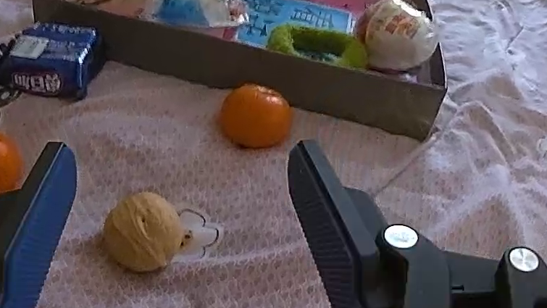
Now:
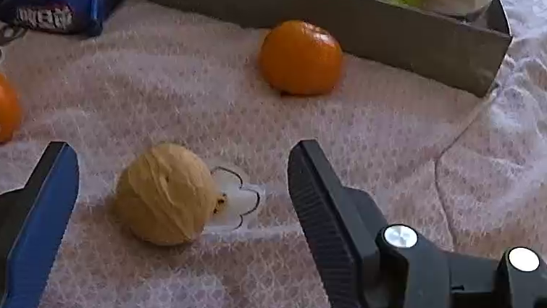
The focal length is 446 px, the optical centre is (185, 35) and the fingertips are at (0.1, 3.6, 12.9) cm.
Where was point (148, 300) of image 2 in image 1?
out of view
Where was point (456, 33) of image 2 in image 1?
[395, 89]
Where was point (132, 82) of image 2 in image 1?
[114, 140]
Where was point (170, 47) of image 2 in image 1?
[145, 109]
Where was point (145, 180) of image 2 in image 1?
[125, 221]
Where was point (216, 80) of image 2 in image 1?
[183, 137]
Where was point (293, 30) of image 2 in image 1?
[248, 94]
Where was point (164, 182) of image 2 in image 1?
[140, 222]
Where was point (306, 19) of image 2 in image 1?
[261, 83]
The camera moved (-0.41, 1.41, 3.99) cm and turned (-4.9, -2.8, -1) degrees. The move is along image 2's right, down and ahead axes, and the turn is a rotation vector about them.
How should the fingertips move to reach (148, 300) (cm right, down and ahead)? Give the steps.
Same point in image 1: out of view, so can't triangulate
Depth by eye ≈ 11.4 cm
Right of the camera ≈ -1.1 cm
Down from the camera ≈ 7.8 cm
Offset = (right, down, depth) - fingertips = (-1.1, 7.8, 11.4) - (0.1, 3.6, 12.9) = (-1.2, 4.2, -1.5) cm
Between the fingers? no
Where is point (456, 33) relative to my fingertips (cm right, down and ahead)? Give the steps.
Same point in image 1: (395, 89)
Lens distortion: too large to triangulate
Depth by eye ≈ 20.0 cm
Right of the camera ≈ 14.0 cm
Down from the camera ≈ -0.1 cm
Offset = (right, down, depth) - fingertips = (14.0, -0.1, 20.0) - (0.1, 3.6, 12.9) = (13.9, -3.7, 7.1) cm
Between the fingers? no
